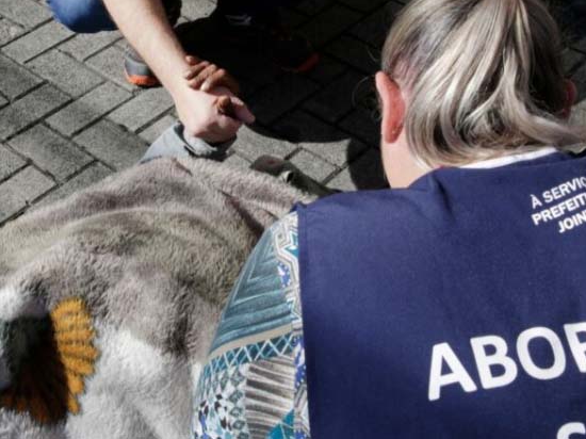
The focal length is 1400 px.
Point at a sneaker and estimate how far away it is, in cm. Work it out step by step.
Location: (266, 35)
Edge pixels: (218, 4), (314, 66)
Size in the image = √((314 - 218)² + (66 - 4)²) = 114 px
Actual size ≈ 23.9 cm
Distance = focal length · actual size / size in the image = 1400 · 23.9 / 114 = 293.5 cm
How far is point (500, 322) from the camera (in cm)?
157.9
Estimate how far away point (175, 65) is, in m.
2.222
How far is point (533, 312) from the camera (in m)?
1.584
